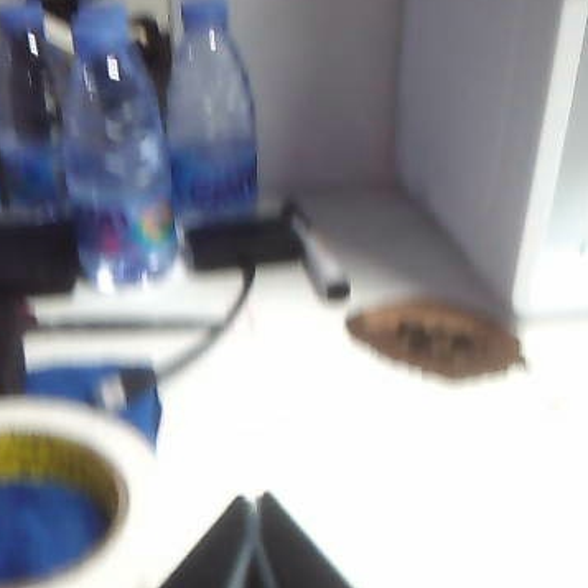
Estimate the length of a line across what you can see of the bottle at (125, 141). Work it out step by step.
True span ≈ 6.5 cm
Opposite edges: (64, 151), (163, 136)
Span in the image = √((163 - 64)² + (151 - 136)²) = 100 px
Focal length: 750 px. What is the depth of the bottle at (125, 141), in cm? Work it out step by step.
Depth = focal length · true span / span in the image = 750 · 6.5 / 100 = 48.8 cm
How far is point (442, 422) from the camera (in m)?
0.379
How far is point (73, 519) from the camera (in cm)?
30.2
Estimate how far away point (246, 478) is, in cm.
35.7
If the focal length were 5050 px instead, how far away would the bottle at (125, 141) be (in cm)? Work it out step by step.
Depth = focal length · true span / span in the image = 5050 · 6.5 / 100 = 328.2 cm
